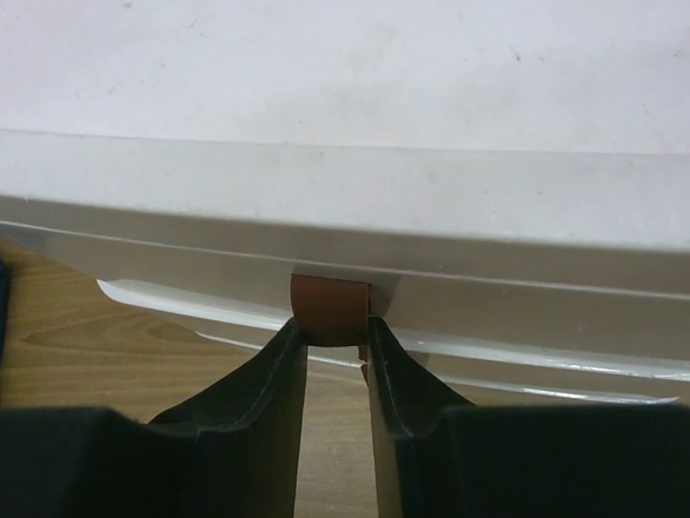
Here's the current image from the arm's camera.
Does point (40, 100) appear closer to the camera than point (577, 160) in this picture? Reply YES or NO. NO.
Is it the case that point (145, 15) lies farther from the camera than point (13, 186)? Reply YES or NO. YES.
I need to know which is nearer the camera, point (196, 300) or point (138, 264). Closer: point (138, 264)
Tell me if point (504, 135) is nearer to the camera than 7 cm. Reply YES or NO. NO.
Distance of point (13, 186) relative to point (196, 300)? Best guess: 8.9 cm.
